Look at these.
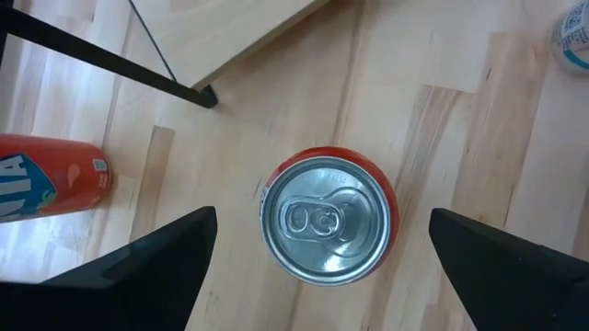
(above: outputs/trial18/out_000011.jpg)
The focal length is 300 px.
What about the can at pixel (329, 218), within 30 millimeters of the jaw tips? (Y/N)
Y
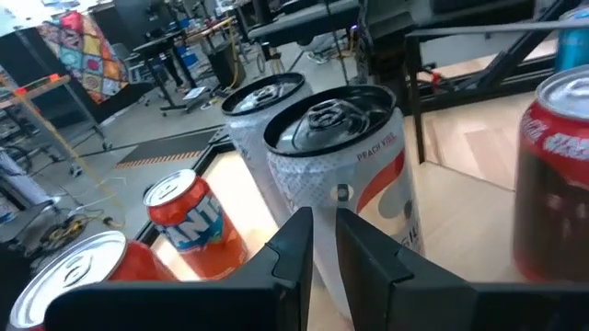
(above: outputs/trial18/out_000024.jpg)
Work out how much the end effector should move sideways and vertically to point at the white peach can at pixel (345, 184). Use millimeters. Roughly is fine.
Right 7 millimeters / up 13 millimeters
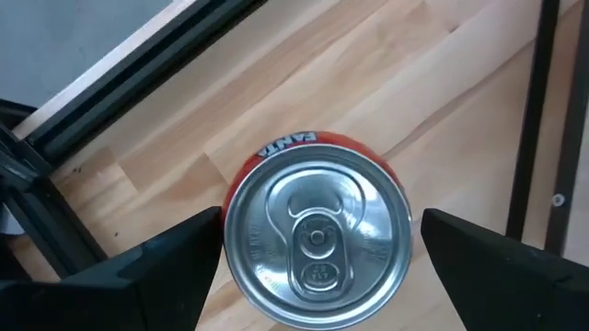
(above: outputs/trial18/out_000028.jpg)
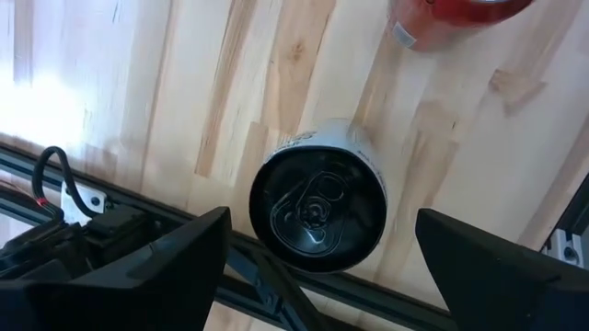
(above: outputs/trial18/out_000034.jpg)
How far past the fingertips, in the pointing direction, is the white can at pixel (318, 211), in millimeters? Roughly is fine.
Roughly 9 millimeters
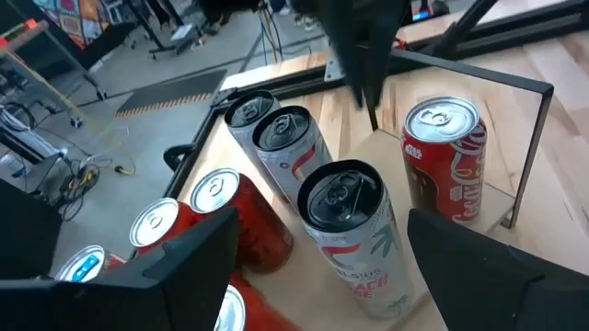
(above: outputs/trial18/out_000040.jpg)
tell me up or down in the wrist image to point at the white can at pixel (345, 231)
Down
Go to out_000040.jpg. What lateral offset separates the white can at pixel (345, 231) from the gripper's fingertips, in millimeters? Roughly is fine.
Right 17 millimeters
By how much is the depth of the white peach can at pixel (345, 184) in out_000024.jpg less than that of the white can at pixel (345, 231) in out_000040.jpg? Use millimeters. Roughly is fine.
61 millimeters
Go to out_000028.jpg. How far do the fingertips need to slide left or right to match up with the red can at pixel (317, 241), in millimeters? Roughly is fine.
Left 4 millimeters
